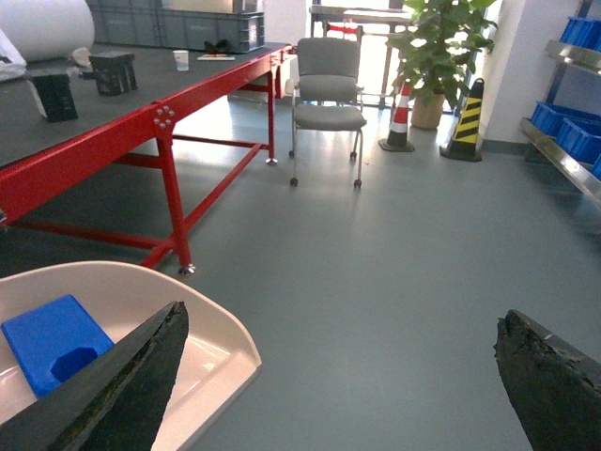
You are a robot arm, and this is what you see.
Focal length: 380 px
Point [163, 385] is how far from the camera? -> Approximately 0.087 meters.
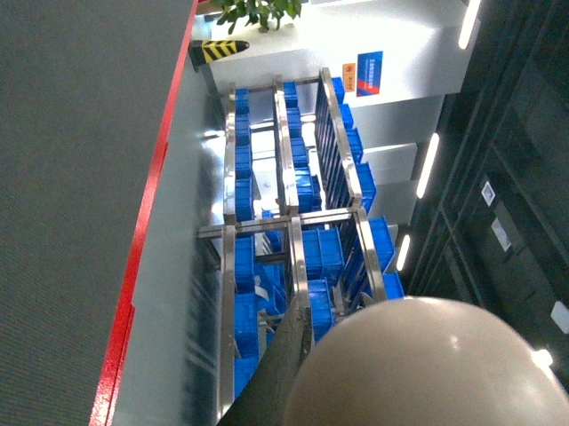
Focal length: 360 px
Point [2, 116] is how far from the camera? -> Approximately 0.242 meters.
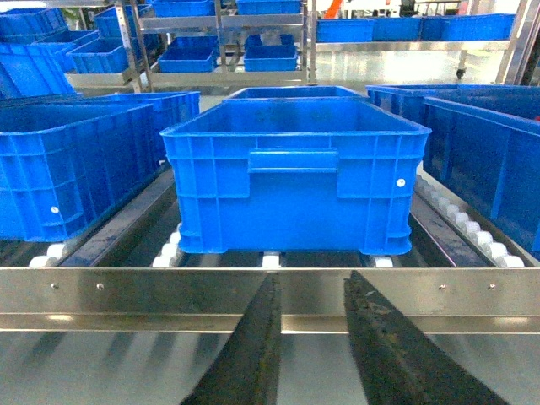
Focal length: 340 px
Point [20, 218] is how far from the camera? -> Approximately 0.479 meters.
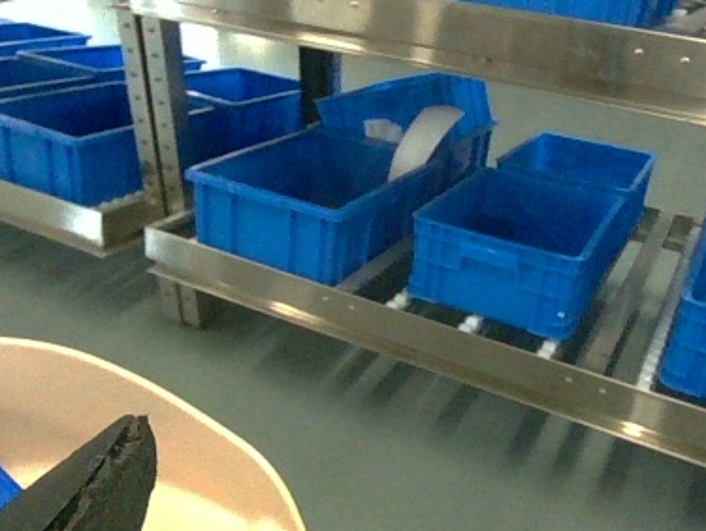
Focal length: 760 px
Point [533, 370] is how far from the camera? -> Approximately 1.194 meters.
